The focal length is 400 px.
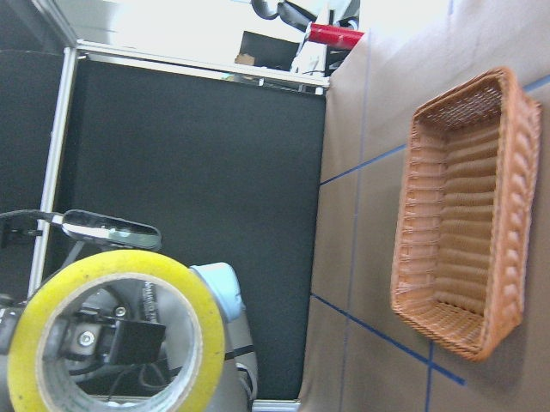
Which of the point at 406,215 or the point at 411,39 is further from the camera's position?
the point at 411,39

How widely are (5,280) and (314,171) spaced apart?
110.5cm

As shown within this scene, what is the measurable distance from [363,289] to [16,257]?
3.610ft

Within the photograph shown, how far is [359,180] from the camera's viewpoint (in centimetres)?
107.4

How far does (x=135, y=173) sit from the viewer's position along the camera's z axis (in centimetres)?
142.0

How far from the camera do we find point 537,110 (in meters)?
0.478

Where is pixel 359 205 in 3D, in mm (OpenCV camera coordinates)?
(222, 2, 1054)

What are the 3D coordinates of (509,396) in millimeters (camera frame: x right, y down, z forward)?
(282, 233, 478)

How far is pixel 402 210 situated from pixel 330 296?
607 mm

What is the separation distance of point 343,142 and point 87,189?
35.23 inches

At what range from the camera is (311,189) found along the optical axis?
149.1cm

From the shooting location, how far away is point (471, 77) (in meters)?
0.628

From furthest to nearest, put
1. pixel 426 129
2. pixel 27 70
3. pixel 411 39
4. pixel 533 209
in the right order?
pixel 27 70
pixel 411 39
pixel 426 129
pixel 533 209

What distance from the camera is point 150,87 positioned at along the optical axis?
1.453 m

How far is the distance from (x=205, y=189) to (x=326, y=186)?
435mm

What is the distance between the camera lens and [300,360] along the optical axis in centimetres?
141.8

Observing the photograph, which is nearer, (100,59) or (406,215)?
(406,215)

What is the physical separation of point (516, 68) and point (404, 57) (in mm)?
381

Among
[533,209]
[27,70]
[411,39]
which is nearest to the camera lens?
[533,209]

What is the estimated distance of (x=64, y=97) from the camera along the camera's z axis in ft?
4.455

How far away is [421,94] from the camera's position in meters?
0.781

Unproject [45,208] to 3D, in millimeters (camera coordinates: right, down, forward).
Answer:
(-758, 11, 1309)

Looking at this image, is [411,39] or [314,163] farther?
[314,163]
